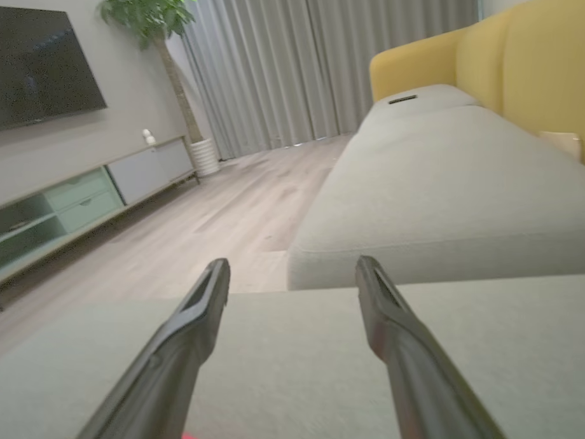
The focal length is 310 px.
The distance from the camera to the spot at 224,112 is 3.93 m.
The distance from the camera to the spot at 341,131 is 3.62 m.
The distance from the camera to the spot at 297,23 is 3.31 m.
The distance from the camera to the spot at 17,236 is 1.75 m.
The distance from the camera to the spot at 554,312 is 0.26 m.
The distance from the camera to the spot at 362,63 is 3.29 m.
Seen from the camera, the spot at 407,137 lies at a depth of 0.98 m.
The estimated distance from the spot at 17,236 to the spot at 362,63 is 3.23 m.
